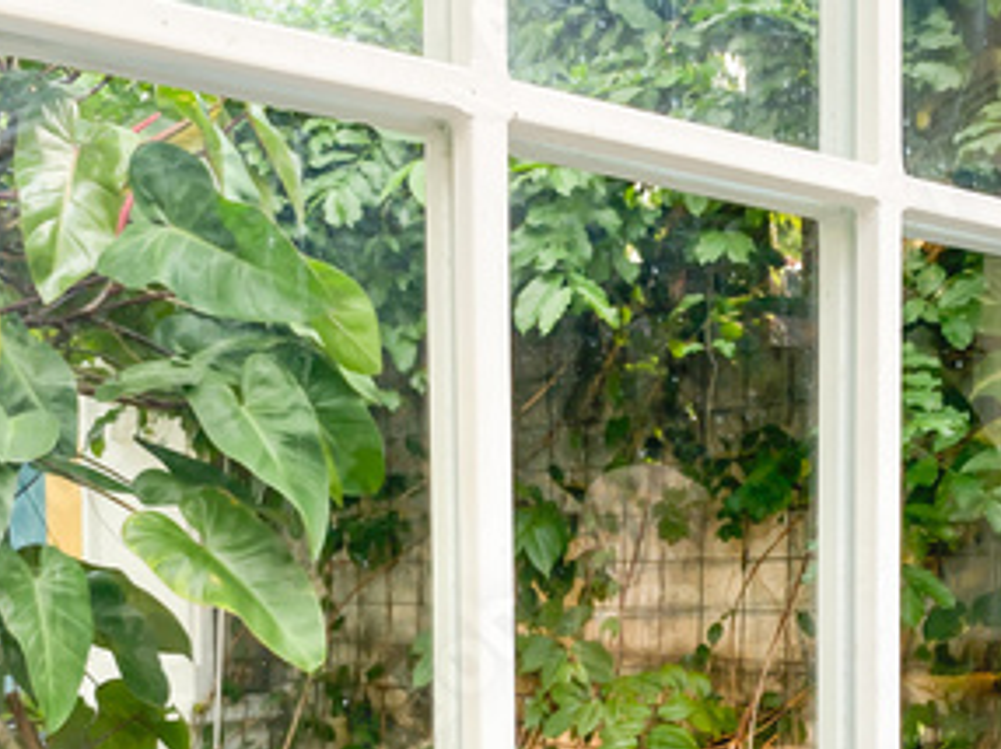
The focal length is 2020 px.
What distance is there between pixel (764, 677) and the green leaf at pixel (232, 260)? I need it in meters. No need to be exact.
0.7 m

Tell me the distance between pixel (36, 649) and pixel (155, 176). I need it in meters. No need to be exact.
0.4 m

For this image, is the camera closer to pixel (764, 677) or not, when compared with pixel (36, 649)?
No

Has the green leaf at pixel (232, 260) got more than 3 m of space between it and the camera?
No

Distance of pixel (155, 176) from the lens? I need it in meters. No need to be exact.
1.7 m

Estimate how far from the lens pixel (379, 428) is. I need it in meters. No need to be exact.
1.8 m

